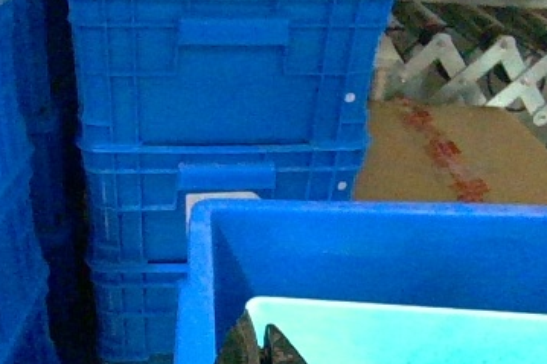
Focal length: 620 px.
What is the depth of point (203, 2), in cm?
56.6
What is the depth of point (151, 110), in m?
0.620
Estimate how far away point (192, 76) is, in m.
0.606
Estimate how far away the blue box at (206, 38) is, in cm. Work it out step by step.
True span: about 29.6 cm
Opposite edges: (73, 38), (380, 38)
Apparent span = 380 - 73 = 307 px
Depth = focal length * true span / apparent span = 620 * 29.6 / 307 = 59.8 cm
